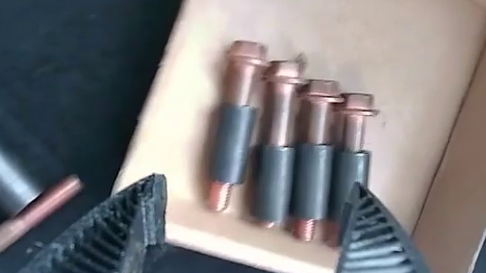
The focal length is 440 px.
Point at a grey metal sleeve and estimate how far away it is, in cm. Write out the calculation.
Location: (238, 118)
Edge pixels: (225, 181), (239, 106)
Span in the image = sqrt((239 - 225)^2 + (181 - 106)^2) = 76 px
True span: about 3.6 cm
Depth = focal length * true span / span in the image = 440 * 3.6 / 76 = 20.8 cm
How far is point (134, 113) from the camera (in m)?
0.211
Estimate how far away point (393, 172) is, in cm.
23.3
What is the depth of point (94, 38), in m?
0.206
